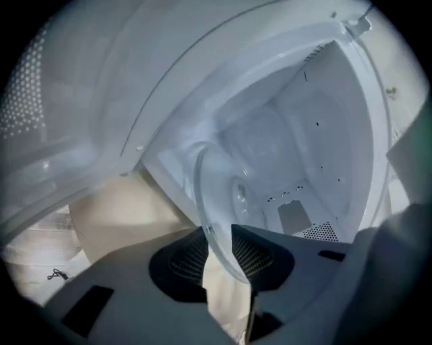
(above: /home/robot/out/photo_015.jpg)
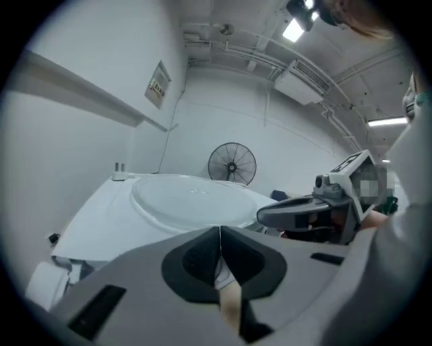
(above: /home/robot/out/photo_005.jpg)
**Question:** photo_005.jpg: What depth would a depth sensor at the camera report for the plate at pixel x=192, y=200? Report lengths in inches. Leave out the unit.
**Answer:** 6.8

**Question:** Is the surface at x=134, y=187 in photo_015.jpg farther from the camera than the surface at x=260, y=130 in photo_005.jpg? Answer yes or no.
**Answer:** no

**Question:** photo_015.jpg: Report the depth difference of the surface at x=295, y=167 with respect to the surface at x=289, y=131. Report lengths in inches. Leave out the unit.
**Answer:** 1.8

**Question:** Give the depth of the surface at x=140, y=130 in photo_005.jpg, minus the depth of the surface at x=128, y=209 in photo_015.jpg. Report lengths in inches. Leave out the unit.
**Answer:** 37.9

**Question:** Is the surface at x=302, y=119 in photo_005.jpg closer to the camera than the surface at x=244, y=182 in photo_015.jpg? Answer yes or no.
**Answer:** no

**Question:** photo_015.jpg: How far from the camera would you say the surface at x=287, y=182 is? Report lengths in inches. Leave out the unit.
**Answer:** 12.2

